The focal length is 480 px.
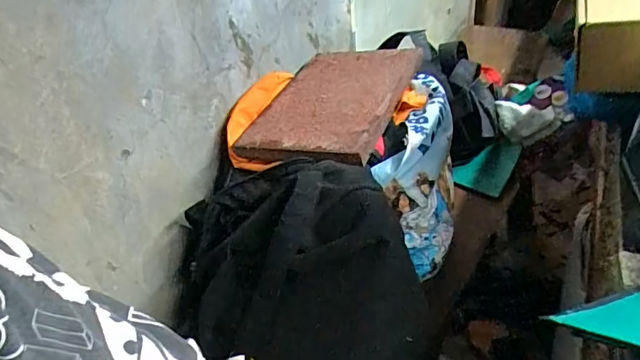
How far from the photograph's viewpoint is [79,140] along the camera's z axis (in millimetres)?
483

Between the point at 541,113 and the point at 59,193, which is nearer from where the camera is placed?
the point at 59,193

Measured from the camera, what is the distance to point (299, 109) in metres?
0.664

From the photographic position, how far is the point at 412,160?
58.9 cm

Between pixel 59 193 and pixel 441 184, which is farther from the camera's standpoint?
pixel 441 184

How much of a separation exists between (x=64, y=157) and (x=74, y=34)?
0.387 feet

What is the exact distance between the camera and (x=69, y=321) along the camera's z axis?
0.211 meters

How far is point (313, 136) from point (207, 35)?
0.596ft

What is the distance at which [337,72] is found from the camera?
0.711m

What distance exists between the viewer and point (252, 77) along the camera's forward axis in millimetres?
729

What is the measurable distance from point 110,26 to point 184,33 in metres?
0.096

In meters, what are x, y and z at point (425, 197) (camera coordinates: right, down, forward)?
(0.133, 0.022, 0.609)

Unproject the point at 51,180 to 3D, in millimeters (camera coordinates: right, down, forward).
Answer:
(-259, 0, 465)

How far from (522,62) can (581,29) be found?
2.821ft

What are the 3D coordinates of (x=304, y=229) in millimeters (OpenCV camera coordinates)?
(-16, 51, 500)

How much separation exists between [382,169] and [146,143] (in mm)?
278

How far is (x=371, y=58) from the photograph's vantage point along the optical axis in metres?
0.756

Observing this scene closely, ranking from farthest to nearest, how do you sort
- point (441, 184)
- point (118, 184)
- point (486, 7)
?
point (486, 7), point (441, 184), point (118, 184)

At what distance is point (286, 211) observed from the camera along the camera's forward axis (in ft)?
1.619

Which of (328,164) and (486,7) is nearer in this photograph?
(328,164)

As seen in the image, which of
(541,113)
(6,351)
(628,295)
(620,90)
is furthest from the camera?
(541,113)

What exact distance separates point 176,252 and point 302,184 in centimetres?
24.7

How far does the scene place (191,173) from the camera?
64.9 centimetres
